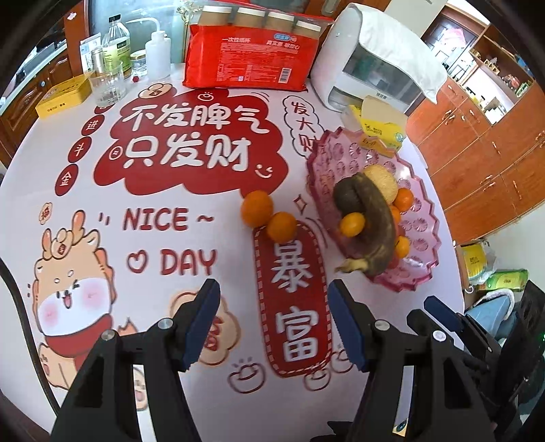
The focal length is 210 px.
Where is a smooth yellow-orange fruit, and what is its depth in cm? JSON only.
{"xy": [256, 209], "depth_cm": 24.4}
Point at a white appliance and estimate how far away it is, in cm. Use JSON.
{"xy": [347, 74], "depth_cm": 32.9}
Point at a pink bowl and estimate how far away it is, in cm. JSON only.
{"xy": [339, 155], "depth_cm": 32.1}
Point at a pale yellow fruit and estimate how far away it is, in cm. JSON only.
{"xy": [375, 172], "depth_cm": 29.5}
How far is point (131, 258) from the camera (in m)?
0.216
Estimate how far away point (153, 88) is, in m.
0.333
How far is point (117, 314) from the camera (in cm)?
18.6
